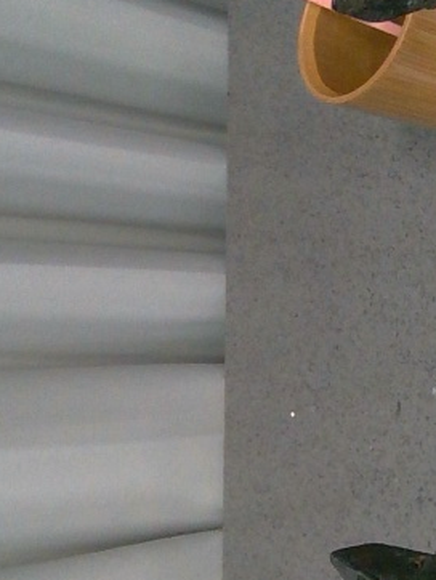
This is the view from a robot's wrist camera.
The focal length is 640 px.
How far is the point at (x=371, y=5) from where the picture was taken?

I'd say 101 mm.

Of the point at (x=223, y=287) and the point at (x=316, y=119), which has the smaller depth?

The point at (x=316, y=119) is nearer the lens.

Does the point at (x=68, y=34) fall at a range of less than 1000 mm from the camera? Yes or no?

yes

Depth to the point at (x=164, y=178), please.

It's about 641 mm away.

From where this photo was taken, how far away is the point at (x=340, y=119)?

520 mm.

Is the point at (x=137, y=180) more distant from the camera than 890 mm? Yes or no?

no

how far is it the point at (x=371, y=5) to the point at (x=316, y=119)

About 459 mm.

